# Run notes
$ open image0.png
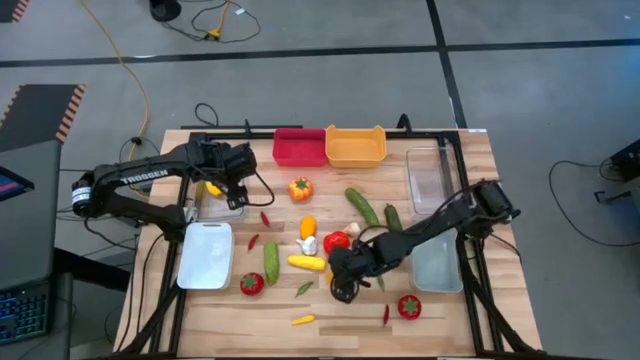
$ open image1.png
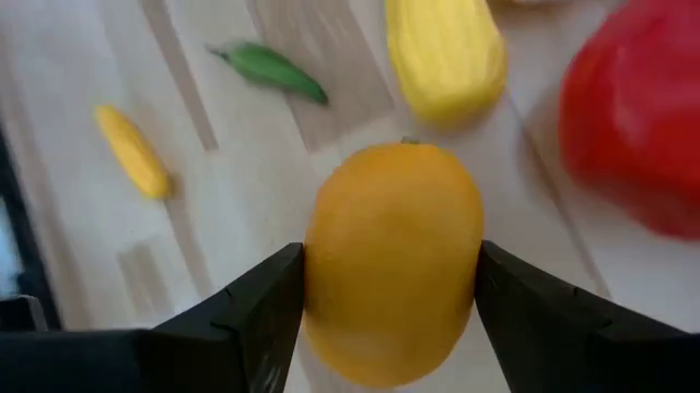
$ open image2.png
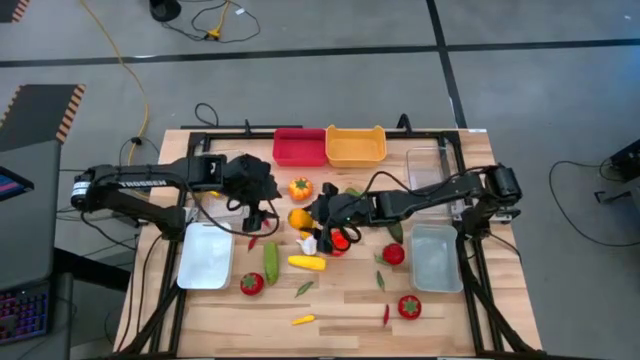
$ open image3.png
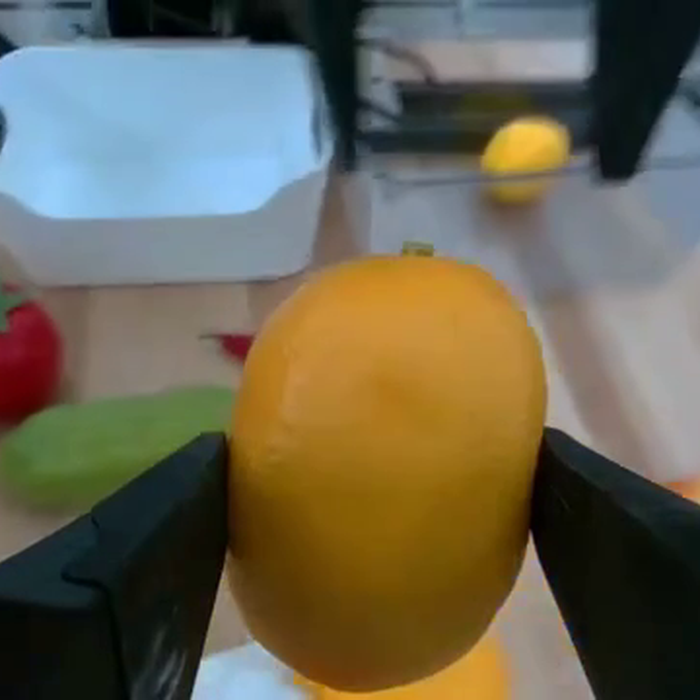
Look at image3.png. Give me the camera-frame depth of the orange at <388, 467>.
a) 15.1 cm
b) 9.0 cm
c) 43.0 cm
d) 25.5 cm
b)
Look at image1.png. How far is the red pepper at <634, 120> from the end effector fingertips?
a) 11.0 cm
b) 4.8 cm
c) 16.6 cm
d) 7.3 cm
d)
